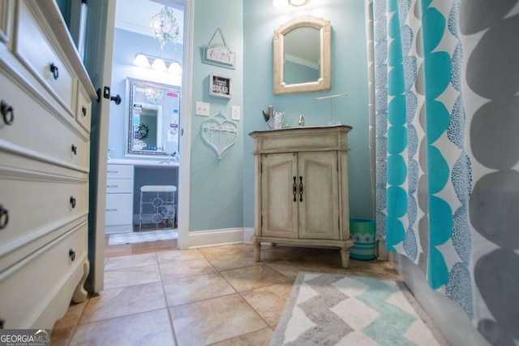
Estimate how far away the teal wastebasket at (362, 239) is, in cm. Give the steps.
Endpoints: (362, 218), (363, 260)
Actual size ≈ 28.7 cm
Size in pixels = sqrt((363 - 362)^2 + (260 - 218)^2) = 42 px
Focal length ≈ 240 px
Distance from the camera = focal length * actual size / size in pixels = 240 * 28.7 / 42 = 164.0 cm
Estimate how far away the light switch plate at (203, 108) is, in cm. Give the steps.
Endpoints: (202, 101), (202, 116)
Actual size ≈ 12.5 cm
Size in pixels = 116 - 101 = 15 px
Distance from the camera = focal length * actual size / size in pixels = 240 * 12.5 / 15 = 200.0 cm
